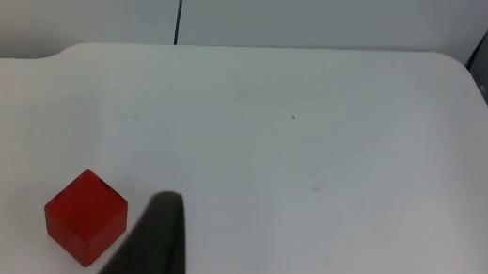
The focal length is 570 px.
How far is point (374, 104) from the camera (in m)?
0.679
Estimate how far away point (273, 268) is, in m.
0.513
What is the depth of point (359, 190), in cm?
58.8
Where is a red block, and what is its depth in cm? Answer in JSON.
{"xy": [86, 216], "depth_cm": 47.5}
